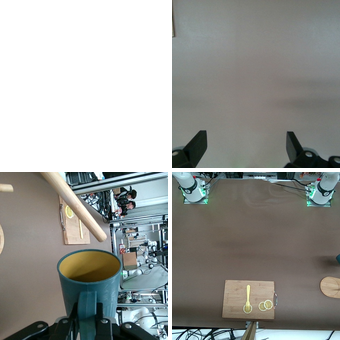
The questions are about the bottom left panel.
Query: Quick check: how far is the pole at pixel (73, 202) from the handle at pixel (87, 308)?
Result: Measured point to point, the pole at pixel (73, 202) and the handle at pixel (87, 308) are 0.093 m apart.
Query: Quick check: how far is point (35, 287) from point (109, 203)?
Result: Measured point to point, point (35, 287) and point (109, 203) are 1.478 m apart.
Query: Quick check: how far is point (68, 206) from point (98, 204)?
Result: Measured point to point, point (68, 206) and point (98, 204) are 0.720 m apart.
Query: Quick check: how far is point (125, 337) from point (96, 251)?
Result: Measured point to point, point (125, 337) and point (96, 251) are 0.112 m apart.
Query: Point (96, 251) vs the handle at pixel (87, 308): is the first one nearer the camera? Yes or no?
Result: No
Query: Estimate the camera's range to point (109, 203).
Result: The distance between the lens and point (109, 203) is 1.644 m.
